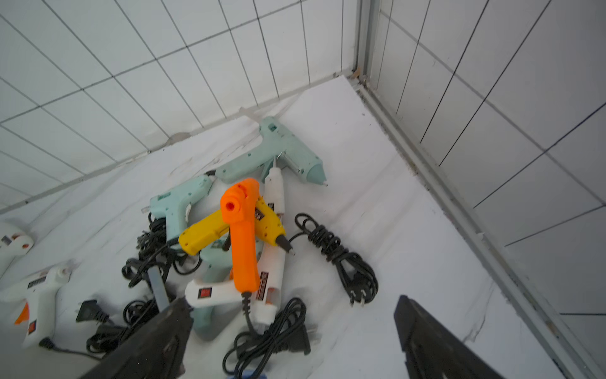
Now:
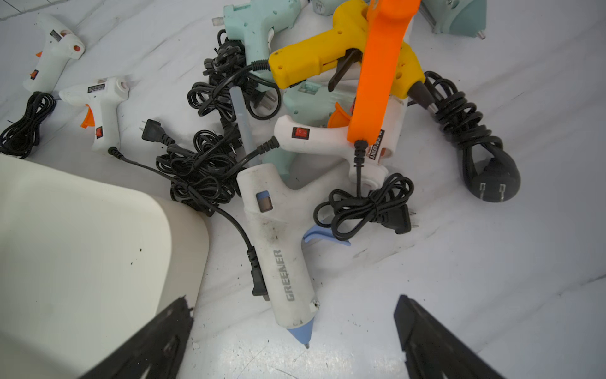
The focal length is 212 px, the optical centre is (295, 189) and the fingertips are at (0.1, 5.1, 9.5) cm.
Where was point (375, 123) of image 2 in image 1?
[249, 279]
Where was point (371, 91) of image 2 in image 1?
[240, 259]
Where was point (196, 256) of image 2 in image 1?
out of view
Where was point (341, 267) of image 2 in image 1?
out of view
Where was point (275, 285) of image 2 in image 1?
out of view
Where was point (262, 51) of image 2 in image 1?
[178, 227]
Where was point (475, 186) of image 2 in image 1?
[349, 293]
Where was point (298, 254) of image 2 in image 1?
out of view
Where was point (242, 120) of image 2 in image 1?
[158, 292]
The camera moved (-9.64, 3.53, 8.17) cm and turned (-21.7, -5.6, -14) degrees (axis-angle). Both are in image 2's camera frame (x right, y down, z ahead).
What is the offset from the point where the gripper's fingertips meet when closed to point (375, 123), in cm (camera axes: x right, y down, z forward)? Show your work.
Same point in image 1: (249, 279)
Lens distortion: small
Without the rotation = (249, 279) rotated by (21.7, 5.6, 14) degrees = (264, 184)
Disparity in x = 264 - 375 = -111 px
Pixels from centre = 264 - 295 = -31 px
Depth = (focal length × move right - pixels from centre × move ahead) / disparity = (212 × (-9.64) - (-31) × 8.17) / (-111) = (-2043.68 - (-253.27)) / (-111) = -1790.41 / (-111) = 16.1 cm
Right of the camera ≈ 6.1 cm
Down from the camera ≈ -4.7 cm
From the fingertips = (right, down, depth) - fingertips = (6.1, -4.7, 16.1) - (0.1, 5.1, 9.5) = (6.0, -9.8, 6.6) cm
Between the fingers? no
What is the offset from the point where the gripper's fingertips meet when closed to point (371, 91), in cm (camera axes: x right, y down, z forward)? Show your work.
Same point in image 1: (240, 259)
Lens distortion: small
Without the rotation = (240, 259) rotated by (21.7, 5.6, 14) degrees = (259, 165)
Disparity in x = 259 - 371 = -112 px
Pixels from centre = 259 - 295 = -36 px
Depth = (focal length × move right - pixels from centre × move ahead) / disparity = (212 × (-9.64) - (-36) × 8.17) / (-112) = (-2043.68 - (-294.12)) / (-112) = -1749.56 / (-112) = 15.6 cm
Right of the camera ≈ 5.6 cm
Down from the camera ≈ -6.7 cm
From the fingertips = (right, down, depth) - fingertips = (5.6, -6.7, 15.6) - (0.1, 5.1, 9.5) = (5.5, -11.8, 6.1) cm
Between the fingers? no
